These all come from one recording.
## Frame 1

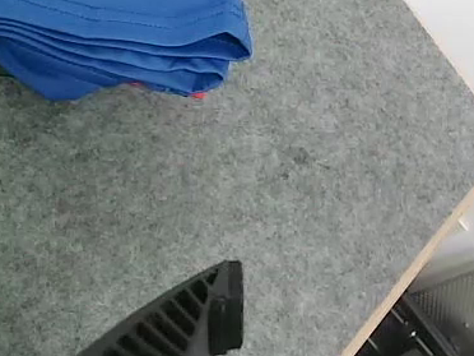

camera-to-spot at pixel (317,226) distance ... 35.0 centimeters
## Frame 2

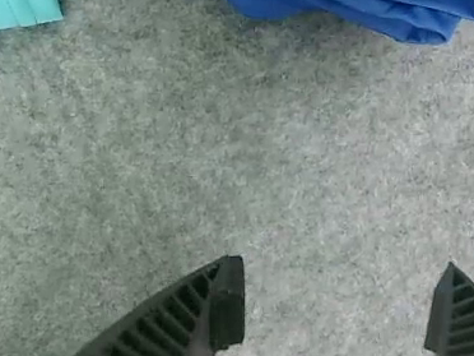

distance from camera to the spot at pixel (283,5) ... 24.2 centimeters
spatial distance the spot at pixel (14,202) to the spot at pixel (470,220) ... 21.7 centimeters
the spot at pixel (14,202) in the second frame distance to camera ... 25.2 centimeters
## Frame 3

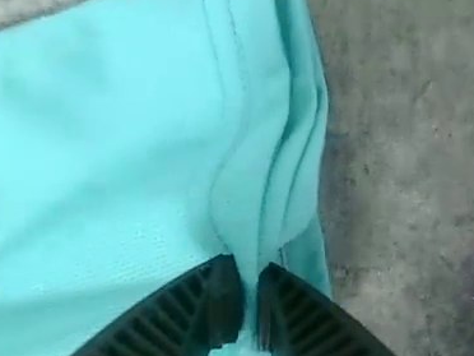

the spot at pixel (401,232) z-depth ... 17.3 centimeters
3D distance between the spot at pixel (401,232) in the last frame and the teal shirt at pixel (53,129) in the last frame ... 10.4 centimeters
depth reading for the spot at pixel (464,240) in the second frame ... 28.7 centimeters
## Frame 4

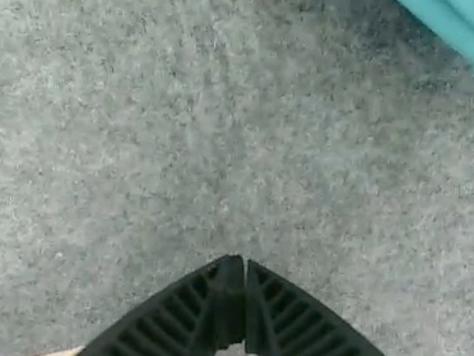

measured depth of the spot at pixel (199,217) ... 23.9 centimeters
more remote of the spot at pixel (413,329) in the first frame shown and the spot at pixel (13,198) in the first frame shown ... the spot at pixel (413,329) in the first frame shown
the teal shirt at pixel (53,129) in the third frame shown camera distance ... 15.6 centimeters
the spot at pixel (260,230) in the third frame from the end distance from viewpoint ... 26.8 centimeters
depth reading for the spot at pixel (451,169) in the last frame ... 23.8 centimeters
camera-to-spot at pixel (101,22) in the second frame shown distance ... 25.6 centimeters
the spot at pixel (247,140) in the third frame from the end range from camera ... 26.7 centimeters
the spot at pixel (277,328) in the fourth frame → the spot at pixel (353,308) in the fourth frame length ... 14.6 centimeters
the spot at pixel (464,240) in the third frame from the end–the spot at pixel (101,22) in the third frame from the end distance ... 20.4 centimeters
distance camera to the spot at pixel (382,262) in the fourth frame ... 24.4 centimeters
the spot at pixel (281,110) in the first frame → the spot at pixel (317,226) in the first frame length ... 8.0 centimeters
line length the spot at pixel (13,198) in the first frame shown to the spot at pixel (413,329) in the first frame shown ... 91.8 centimeters
